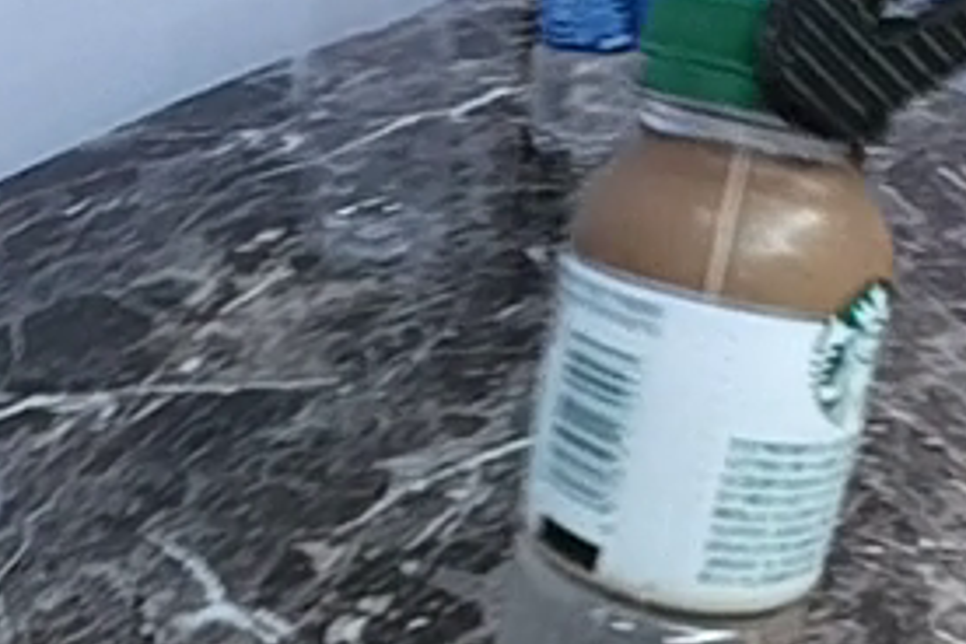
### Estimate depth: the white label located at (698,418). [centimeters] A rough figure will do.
About 16 centimeters.

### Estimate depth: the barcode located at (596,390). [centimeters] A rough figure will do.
About 17 centimeters.

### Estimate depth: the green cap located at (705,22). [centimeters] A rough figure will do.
About 15 centimeters.

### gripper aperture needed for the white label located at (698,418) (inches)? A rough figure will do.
About 2 inches.

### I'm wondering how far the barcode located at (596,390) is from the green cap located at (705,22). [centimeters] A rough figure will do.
About 5 centimeters.

